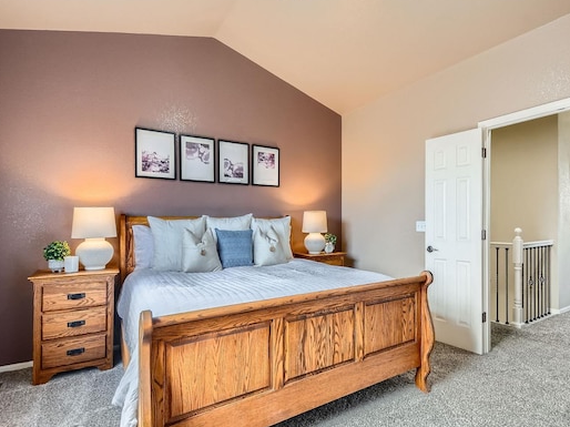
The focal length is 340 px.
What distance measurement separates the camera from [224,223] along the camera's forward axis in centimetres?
354

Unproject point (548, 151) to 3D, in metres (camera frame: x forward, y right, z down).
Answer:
(4.48, 3.67, -0.86)

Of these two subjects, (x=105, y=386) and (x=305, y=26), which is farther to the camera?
(x=305, y=26)

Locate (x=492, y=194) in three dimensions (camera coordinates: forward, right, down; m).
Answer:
(5.22, 3.36, -0.30)

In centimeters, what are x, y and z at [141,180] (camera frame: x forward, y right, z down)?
(358, -143, -33)

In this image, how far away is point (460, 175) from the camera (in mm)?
3115

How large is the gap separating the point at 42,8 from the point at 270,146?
2354 mm

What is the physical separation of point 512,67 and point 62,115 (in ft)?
13.1

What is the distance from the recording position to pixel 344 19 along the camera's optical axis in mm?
3166

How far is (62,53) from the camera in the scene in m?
3.31

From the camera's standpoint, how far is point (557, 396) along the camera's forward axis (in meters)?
2.12

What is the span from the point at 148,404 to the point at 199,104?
3.23 meters

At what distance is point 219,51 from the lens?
407 cm

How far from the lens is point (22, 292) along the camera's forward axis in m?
3.08

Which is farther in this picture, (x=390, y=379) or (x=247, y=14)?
(x=247, y=14)

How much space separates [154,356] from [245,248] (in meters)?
1.90

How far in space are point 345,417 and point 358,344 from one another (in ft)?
1.49

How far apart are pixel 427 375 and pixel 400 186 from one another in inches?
88.0

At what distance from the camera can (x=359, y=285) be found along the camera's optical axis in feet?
6.69

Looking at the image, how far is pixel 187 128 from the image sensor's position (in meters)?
3.83

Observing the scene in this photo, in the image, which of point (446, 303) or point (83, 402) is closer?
point (83, 402)
